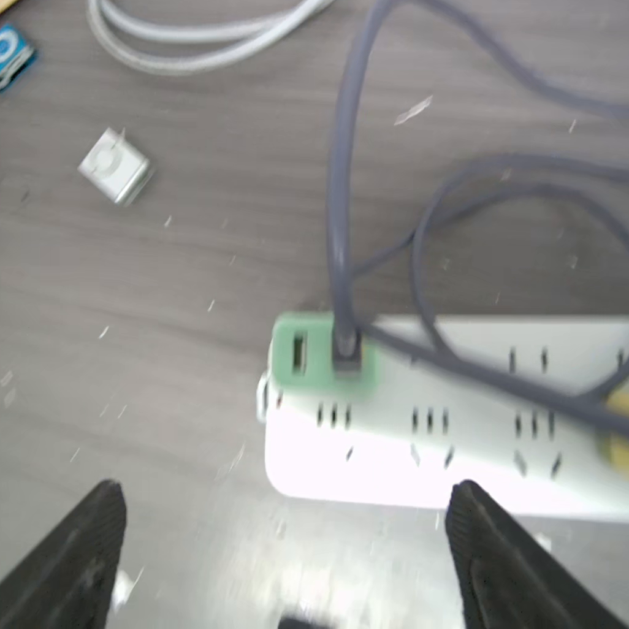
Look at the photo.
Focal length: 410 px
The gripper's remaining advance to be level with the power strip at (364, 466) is 0.061 m.
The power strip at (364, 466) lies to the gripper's right.
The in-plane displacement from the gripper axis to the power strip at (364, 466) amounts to 0.030 m to the right and 0.065 m down.
